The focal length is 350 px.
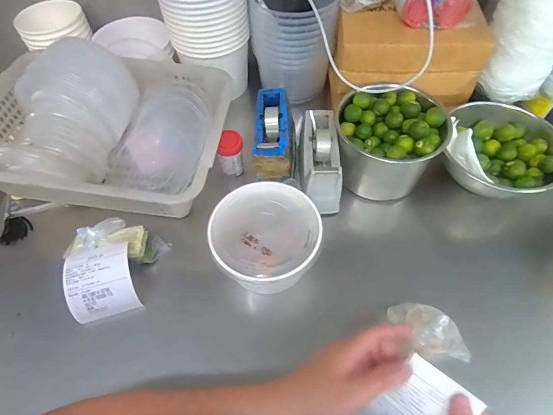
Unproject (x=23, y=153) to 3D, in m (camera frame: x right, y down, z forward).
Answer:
(-0.324, -0.068, 0.444)

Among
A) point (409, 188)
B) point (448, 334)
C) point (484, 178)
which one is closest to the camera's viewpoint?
point (448, 334)

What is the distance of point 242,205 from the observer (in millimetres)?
442

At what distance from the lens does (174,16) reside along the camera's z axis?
0.537m

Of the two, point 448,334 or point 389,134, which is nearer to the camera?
point 448,334

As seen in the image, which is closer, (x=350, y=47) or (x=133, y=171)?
(x=350, y=47)

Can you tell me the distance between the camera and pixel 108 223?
46.4cm

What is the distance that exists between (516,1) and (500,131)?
0.170m

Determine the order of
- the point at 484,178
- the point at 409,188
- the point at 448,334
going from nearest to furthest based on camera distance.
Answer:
the point at 448,334 → the point at 484,178 → the point at 409,188

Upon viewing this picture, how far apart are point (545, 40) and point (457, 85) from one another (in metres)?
0.111

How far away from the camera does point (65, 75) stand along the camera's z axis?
19.51 inches

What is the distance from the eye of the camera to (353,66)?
51.7 cm

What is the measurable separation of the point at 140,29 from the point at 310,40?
29.5 centimetres

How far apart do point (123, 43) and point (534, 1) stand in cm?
58.0

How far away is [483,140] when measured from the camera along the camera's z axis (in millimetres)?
535

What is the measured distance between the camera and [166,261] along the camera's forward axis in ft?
1.797

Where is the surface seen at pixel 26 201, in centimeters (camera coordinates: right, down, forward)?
(-38.9, -1.0, 54.1)

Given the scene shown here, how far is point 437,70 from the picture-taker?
51.1 centimetres

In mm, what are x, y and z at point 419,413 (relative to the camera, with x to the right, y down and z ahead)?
(131, 188, 322)

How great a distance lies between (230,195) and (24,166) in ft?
0.849

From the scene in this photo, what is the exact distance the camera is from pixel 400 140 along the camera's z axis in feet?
1.555

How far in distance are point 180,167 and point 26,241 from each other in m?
0.252

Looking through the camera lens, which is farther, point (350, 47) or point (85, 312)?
point (350, 47)
